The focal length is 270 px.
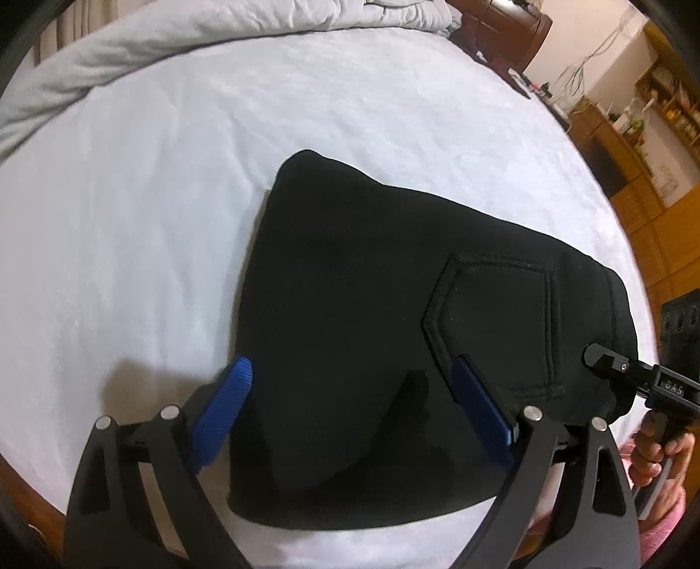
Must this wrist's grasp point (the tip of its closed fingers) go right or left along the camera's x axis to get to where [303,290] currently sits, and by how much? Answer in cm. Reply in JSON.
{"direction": "left", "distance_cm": 2.8}

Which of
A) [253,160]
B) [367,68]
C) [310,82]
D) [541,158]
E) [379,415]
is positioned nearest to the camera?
[379,415]

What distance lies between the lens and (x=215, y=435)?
0.073 m

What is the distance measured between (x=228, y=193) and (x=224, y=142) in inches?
2.71

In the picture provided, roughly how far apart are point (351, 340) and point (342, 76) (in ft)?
1.317

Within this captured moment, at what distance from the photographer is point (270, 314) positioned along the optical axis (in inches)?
5.79

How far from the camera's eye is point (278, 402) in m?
0.127

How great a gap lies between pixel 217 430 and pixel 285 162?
0.197m

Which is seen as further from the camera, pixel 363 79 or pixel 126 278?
pixel 363 79

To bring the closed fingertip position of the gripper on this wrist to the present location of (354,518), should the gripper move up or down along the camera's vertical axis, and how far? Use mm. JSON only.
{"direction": "down", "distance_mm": 84}

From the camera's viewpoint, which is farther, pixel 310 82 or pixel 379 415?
pixel 310 82

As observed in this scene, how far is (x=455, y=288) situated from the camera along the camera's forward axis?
17.4 cm

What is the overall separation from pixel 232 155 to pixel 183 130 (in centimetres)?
7.4

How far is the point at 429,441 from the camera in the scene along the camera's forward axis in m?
0.130

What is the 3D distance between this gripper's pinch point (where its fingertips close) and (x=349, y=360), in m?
0.013

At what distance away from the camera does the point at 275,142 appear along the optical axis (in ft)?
0.724

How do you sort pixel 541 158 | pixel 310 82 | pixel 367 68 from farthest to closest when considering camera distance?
pixel 541 158
pixel 367 68
pixel 310 82

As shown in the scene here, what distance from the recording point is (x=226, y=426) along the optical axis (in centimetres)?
8.2

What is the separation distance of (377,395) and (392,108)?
36.6 cm

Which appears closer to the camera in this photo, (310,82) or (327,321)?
(327,321)

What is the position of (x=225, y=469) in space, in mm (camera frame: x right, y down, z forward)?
(-74, 105, 118)

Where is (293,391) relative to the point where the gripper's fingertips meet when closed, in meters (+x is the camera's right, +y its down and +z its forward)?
(-0.031, 0.019, 0.001)

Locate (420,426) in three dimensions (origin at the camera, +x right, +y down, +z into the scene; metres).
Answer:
(0.037, 0.077, 0.133)

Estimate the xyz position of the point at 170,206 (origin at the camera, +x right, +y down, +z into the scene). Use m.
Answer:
(-0.140, -0.063, 0.165)

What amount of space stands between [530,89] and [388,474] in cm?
173.3

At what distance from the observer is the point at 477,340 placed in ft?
0.539

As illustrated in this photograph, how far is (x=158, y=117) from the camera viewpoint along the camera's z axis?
0.188 m
